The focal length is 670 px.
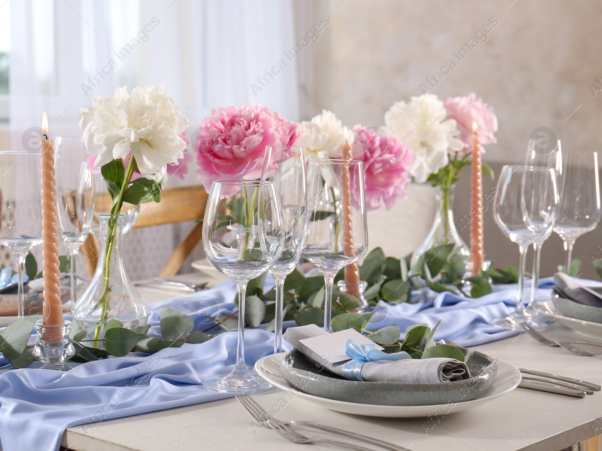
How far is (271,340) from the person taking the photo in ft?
3.00

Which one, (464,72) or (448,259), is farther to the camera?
(464,72)

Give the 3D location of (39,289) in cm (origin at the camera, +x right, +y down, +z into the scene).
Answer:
(-43, 10, 109)

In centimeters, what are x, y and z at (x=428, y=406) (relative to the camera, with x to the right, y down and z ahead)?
(12, 16, 61)

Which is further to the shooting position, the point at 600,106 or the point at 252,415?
the point at 600,106

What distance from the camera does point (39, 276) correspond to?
3.95 ft

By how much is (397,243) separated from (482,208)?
0.90m

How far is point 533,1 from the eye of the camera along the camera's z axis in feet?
8.95

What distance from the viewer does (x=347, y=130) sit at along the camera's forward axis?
1.11m

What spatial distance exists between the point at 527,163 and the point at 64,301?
0.85 meters

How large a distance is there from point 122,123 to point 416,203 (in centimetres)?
158

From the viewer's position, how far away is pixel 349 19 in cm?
363

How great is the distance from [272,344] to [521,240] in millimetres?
488

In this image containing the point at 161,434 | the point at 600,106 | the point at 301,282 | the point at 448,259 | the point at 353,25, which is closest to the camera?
the point at 161,434

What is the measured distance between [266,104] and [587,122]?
1.61m

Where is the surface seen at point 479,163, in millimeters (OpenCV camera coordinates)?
(361, -126, 1359)

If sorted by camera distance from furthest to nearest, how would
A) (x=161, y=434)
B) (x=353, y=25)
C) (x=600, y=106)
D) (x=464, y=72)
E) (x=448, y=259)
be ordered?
(x=353, y=25) > (x=464, y=72) > (x=600, y=106) > (x=448, y=259) > (x=161, y=434)

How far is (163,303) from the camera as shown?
1161 millimetres

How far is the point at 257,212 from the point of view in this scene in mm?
686

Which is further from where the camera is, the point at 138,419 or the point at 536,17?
the point at 536,17

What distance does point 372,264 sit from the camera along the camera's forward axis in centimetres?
124

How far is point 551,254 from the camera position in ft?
8.15

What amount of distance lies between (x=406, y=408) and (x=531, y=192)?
62cm
